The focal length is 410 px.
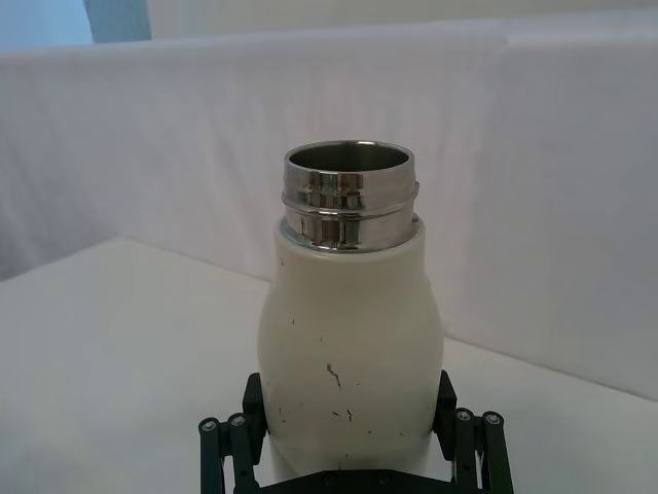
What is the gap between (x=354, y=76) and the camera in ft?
1.19

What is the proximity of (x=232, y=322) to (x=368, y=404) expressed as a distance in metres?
0.37

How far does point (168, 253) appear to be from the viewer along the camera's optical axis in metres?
0.64

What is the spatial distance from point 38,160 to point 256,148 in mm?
521

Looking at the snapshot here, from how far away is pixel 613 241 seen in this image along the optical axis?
0.31m

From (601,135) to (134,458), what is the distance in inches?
16.65

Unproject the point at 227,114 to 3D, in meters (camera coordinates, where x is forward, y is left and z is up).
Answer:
(0.455, 0.118, 0.157)

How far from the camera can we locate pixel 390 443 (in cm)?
13.7

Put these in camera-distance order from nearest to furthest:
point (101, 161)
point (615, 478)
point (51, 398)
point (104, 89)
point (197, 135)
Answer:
point (615, 478) < point (51, 398) < point (197, 135) < point (104, 89) < point (101, 161)

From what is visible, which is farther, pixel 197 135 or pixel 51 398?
pixel 197 135

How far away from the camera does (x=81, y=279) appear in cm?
57.8

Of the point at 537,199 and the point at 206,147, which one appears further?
the point at 206,147

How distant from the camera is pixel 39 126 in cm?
67.1

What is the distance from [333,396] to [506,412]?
276 mm

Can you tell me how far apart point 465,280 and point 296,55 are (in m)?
0.27

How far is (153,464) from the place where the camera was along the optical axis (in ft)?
1.00

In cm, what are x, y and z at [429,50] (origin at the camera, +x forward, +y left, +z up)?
(32.3, -7.8, 16.3)

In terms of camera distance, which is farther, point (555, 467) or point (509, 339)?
point (509, 339)

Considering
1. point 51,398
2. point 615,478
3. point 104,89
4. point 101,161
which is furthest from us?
point 101,161

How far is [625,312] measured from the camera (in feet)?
1.07

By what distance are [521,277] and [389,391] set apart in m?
0.28

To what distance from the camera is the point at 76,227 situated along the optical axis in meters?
0.76

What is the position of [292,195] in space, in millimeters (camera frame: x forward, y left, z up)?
(119, 12, 17)
